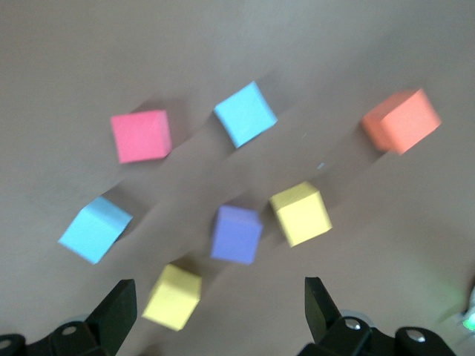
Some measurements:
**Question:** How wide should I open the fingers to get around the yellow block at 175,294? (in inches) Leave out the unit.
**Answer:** 2.6

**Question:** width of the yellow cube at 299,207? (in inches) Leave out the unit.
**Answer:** 2.6

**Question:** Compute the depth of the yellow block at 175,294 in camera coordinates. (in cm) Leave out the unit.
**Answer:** 41.8

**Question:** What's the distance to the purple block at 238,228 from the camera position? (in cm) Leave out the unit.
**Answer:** 40.6

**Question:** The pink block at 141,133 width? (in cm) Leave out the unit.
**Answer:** 7.0

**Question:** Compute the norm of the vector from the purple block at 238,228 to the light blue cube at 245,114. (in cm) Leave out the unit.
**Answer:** 15.7

